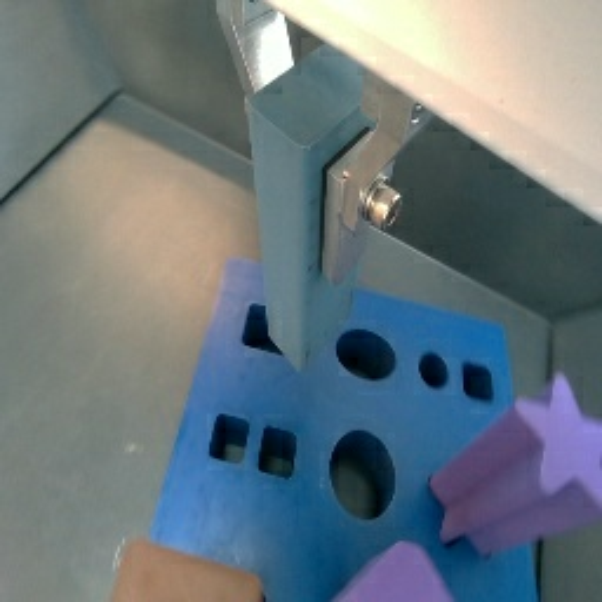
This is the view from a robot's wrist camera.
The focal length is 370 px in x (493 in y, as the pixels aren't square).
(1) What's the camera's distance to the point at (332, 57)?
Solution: That's 124 millimetres.
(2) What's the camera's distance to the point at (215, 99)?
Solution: That's 415 millimetres.
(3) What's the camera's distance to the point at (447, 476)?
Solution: That's 217 millimetres.
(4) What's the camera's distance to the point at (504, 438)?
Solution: That's 168 millimetres.
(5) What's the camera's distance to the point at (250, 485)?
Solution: That's 232 millimetres.
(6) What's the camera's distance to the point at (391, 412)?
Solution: That's 258 millimetres.
